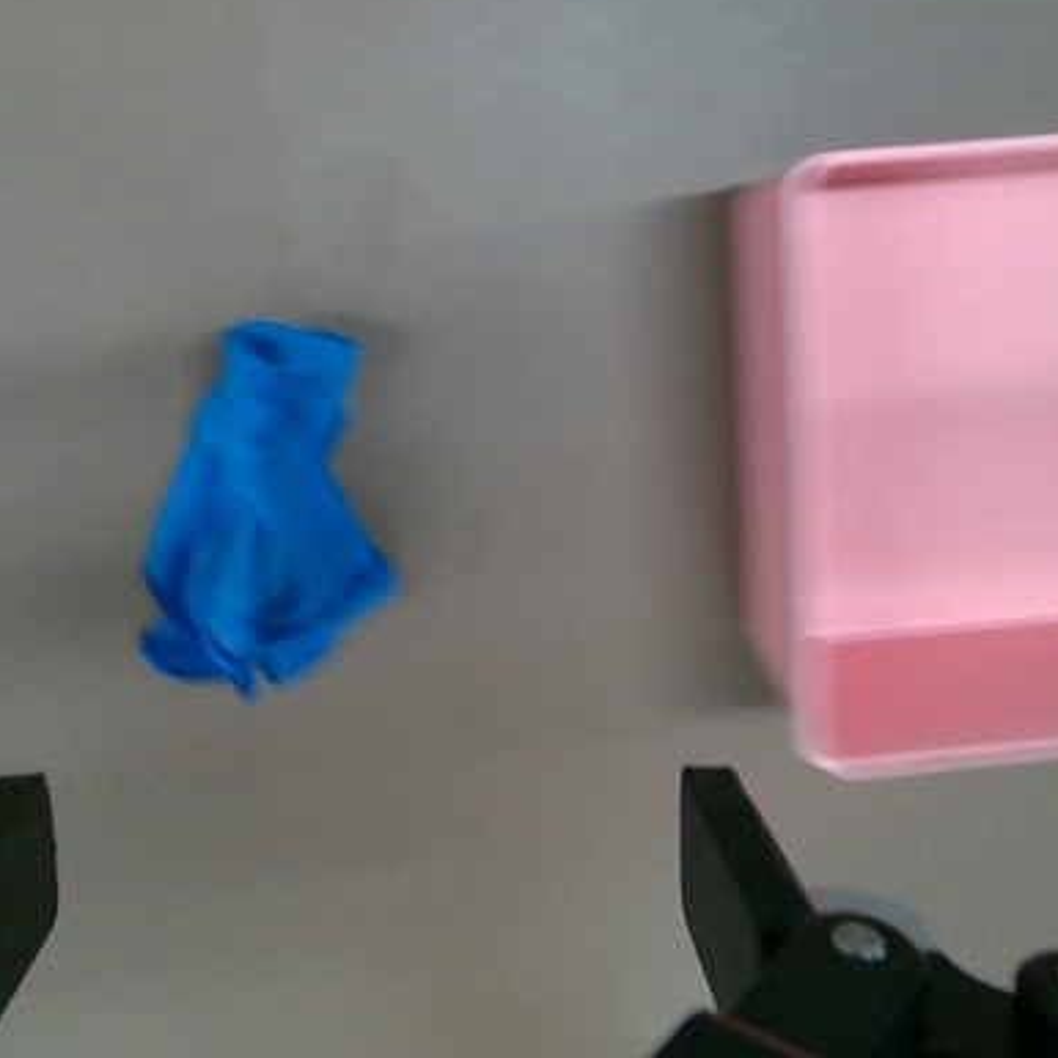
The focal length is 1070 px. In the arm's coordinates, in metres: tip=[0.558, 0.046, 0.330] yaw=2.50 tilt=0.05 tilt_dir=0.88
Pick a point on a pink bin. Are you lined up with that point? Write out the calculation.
Pink bin: pixel (1026, 355)
Spot straight below the gripper: (409, 409)
Gap right in the image ≈ 0.286 m
Gap up in the image ≈ 0.023 m
Image right, in the arm's axes = (cos(yaw), sin(yaw)) = (cos(2.50), sin(2.50)) = (-0.801, 0.598)
Image up, in the arm's axes = (-sin(yaw), cos(yaw)) = (-0.598, -0.801)
Move = gap right · image right + gap up · image up = 0.286 · (-0.801, 0.598) + 0.023 · (-0.598, -0.801) = (-0.243, 0.153) m
Target = tip + move = (0.558, 0.046) + (-0.243, 0.153) = (0.315, 0.199) m
Distance to move = √((-0.243)² + 0.153²) = 0.287 m
Lined up (within 0.02 m)? 0.287 ≥ 0.02, so no
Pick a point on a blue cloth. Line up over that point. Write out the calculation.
Blue cloth: pixel (262, 564)
Spot straight below the gripper: (409, 409)
Gap right in the image ≈ -0.066 m
Gap up in the image ≈ -0.064 m
Image right, in the arm's axes = (cos(yaw), sin(yaw)) = (cos(2.50), sin(2.50)) = (-0.801, 0.598)
Image up, in the arm's axes = (-sin(yaw), cos(yaw)) = (-0.598, -0.801)
Move = gap right · image right + gap up · image up = -0.066 · (-0.801, 0.598) + (-0.064) · (-0.598, -0.801) = (0.091, 0.012) m
Target = tip + move = (0.558, 0.046) + (0.091, 0.012) = (0.649, 0.058) m
Distance to move = √(0.091² + 0.012²) = 0.092 m
Lined up before the move (within 0.02 m)? 0.092 ≥ 0.02, so no
